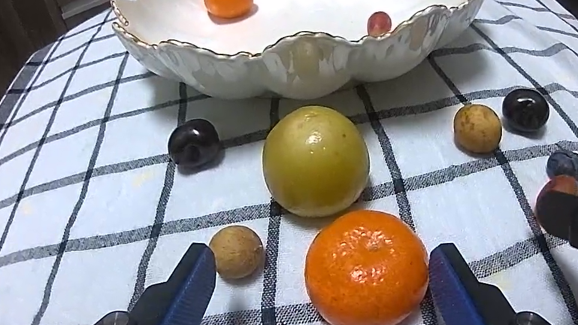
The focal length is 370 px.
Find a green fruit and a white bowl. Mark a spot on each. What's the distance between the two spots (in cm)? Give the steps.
Green fruit: at (314, 154), depth ≈ 14.5 cm
White bowl: at (303, 43), depth ≈ 15.0 cm
Offset across the image ≈ 4.7 cm
Depth offset = 15.0 - 14.5 = 0.5 cm
Total distance = √(offset across the image² + depth offset²) = √(4.7² + 0.5²) = 4.7 cm
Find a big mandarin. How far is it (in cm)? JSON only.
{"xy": [367, 265], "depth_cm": 11.2}
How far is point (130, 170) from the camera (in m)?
0.198
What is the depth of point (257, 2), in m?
0.330
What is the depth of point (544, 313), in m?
0.118
